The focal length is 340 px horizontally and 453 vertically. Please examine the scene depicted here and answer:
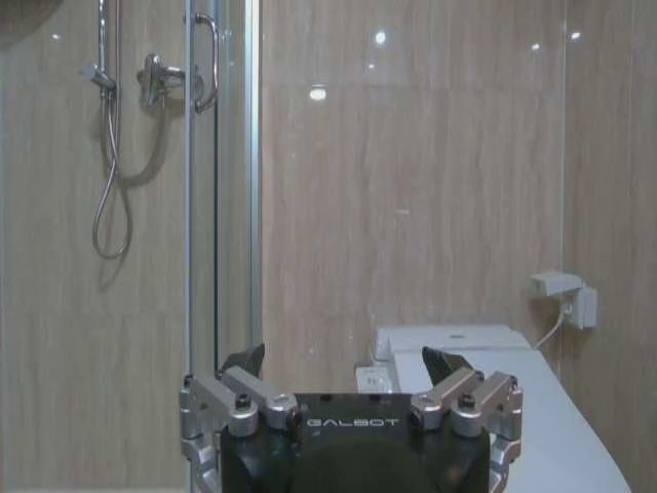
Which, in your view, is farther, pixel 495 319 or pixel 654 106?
pixel 495 319

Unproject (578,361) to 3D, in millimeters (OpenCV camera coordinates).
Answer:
(851, 275, 1118)

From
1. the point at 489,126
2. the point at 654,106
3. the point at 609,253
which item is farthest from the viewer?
the point at 489,126

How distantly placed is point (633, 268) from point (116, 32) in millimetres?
1661

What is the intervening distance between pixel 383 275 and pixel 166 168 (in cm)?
76.9

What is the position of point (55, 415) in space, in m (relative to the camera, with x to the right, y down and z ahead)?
(-0.864, 0.385, 1.053)

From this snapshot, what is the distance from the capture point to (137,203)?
1.101 meters

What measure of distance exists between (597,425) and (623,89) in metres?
0.768

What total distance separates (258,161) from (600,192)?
3.601ft

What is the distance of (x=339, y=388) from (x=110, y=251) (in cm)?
82.5

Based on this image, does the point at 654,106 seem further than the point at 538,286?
No

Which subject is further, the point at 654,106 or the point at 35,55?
the point at 35,55

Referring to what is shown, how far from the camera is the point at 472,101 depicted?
1.162m

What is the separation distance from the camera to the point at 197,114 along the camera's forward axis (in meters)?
0.695

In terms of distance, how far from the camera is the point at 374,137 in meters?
1.137

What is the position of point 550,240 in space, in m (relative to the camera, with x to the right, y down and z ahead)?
(0.772, -0.032, 1.143)

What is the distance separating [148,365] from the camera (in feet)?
3.573

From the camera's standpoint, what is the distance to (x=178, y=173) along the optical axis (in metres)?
1.080

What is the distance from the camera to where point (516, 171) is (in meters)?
1.159

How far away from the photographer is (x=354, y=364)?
109.1cm

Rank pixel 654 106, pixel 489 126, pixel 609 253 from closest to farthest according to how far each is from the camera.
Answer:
pixel 654 106 → pixel 609 253 → pixel 489 126

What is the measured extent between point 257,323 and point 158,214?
429 mm

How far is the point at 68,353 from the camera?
1068 millimetres
